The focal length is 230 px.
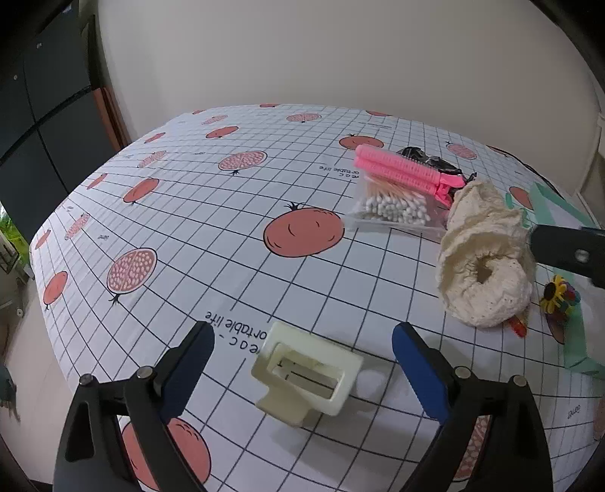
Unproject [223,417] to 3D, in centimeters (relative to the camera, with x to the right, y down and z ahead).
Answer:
(-4.6, 9.3, 10.9)

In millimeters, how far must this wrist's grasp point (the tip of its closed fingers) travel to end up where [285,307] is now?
27

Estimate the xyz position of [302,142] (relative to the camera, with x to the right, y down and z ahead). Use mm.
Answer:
(1, -185, 331)

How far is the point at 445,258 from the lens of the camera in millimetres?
124

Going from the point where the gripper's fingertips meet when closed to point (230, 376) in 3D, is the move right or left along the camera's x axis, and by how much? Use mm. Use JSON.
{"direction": "left", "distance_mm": 44}

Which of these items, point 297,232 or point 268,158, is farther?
point 268,158

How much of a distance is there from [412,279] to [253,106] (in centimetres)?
64.2

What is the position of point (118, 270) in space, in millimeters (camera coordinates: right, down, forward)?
(-196, 10, 192)

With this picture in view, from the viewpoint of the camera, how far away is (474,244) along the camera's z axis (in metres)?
0.114

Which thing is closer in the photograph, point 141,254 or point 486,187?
point 486,187

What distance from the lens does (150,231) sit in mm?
225

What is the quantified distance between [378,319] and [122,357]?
0.197 m

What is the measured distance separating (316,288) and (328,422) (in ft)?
0.298

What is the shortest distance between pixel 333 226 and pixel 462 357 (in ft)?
0.488

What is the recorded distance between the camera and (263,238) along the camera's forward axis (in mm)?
199

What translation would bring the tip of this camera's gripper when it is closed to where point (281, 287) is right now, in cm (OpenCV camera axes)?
(-1.4, -1.6, 3.6)

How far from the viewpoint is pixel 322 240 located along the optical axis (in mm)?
193

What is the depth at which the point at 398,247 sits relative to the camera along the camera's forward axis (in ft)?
0.596

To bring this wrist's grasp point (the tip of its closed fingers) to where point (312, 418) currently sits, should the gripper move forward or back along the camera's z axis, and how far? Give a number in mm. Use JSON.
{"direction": "back", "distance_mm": 22}

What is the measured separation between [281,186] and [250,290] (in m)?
0.134

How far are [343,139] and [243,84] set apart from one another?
1.704ft

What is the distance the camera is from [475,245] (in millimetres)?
114

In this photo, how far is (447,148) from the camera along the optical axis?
1.030 ft

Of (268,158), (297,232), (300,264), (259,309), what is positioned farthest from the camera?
(268,158)

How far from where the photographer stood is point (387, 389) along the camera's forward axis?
4.50 inches

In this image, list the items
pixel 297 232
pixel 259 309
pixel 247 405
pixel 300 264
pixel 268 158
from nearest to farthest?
pixel 247 405 < pixel 259 309 < pixel 300 264 < pixel 297 232 < pixel 268 158

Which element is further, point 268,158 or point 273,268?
point 268,158
